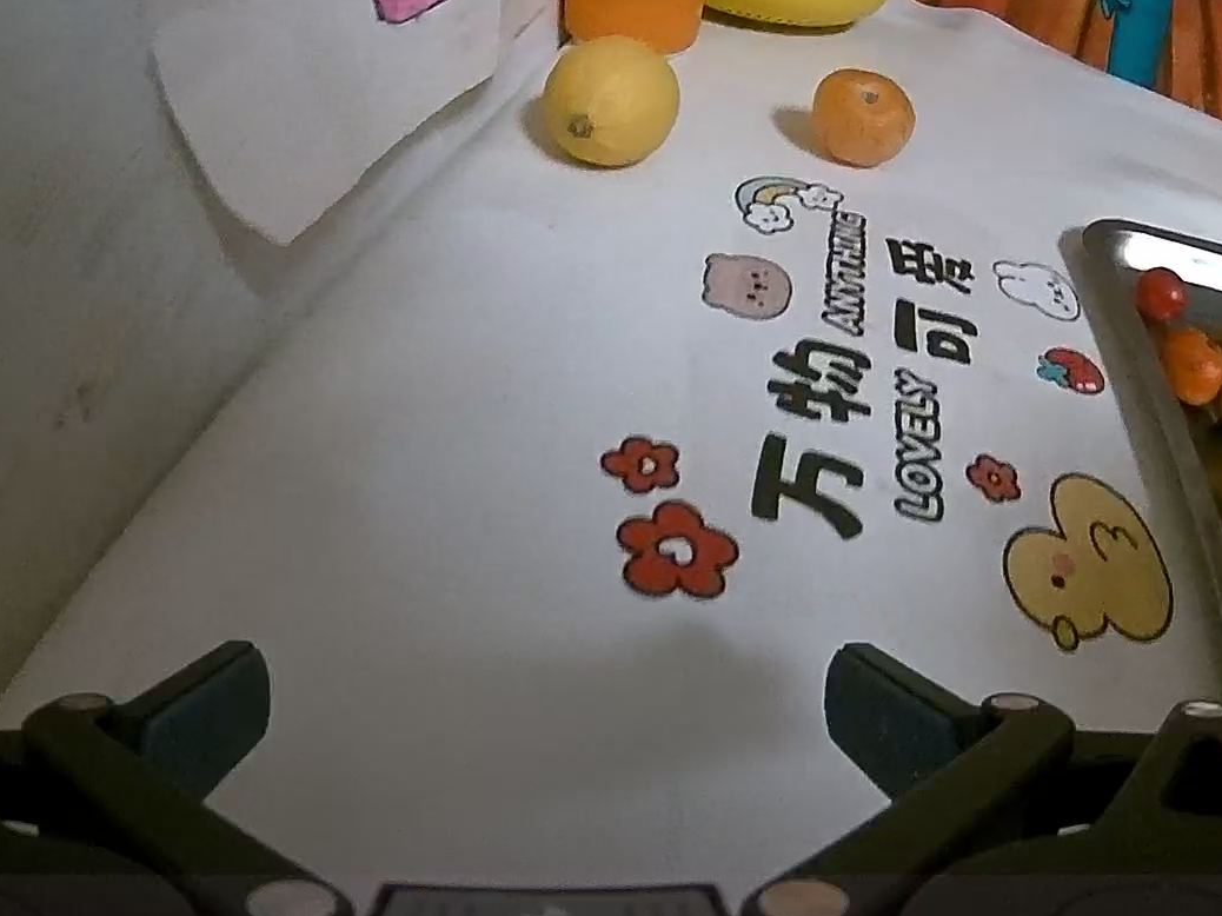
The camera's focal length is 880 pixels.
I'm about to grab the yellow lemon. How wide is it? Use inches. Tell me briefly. roughly 2.2 in
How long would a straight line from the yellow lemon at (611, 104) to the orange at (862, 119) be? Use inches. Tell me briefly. Around 4.7 in, point to point.
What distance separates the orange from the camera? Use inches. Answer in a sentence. The camera is 14.0 in from the orange.
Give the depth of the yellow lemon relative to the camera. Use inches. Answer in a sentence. It's roughly 12.9 in from the lens.
